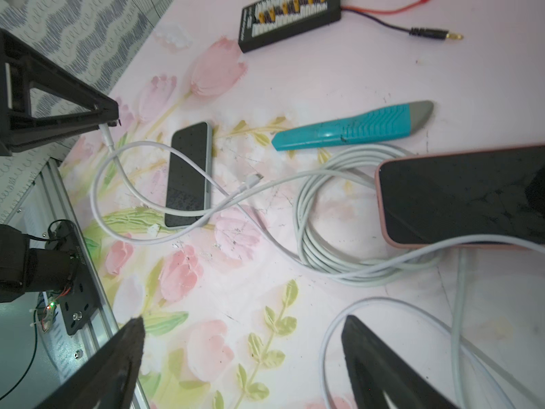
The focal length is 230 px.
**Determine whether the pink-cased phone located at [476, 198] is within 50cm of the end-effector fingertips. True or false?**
True

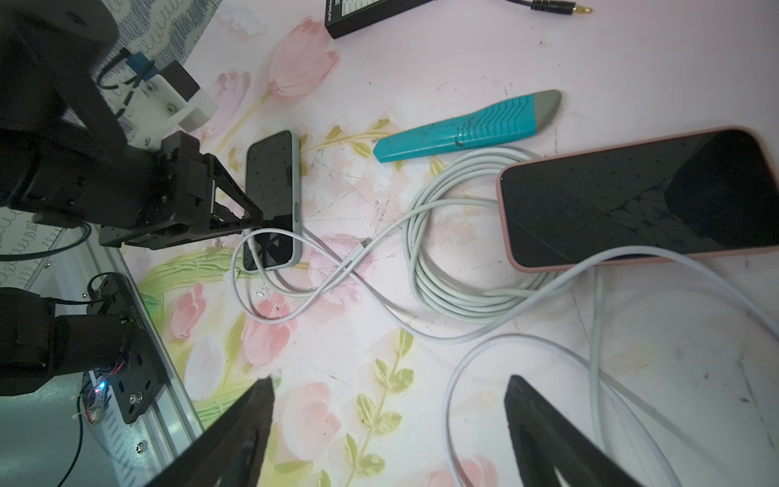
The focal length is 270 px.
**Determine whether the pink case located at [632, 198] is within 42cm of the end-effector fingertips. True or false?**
True

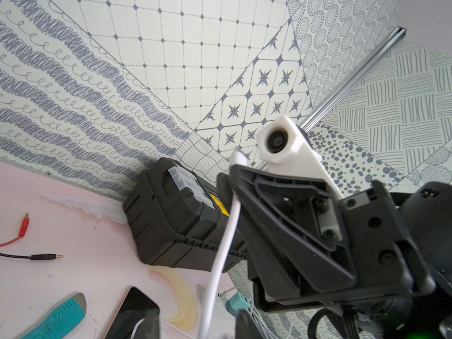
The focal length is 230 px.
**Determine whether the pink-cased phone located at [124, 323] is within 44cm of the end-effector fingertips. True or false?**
True

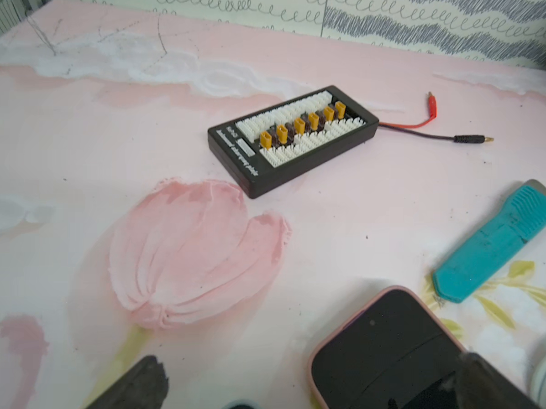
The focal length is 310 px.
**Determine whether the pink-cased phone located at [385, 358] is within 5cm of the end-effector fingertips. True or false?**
False

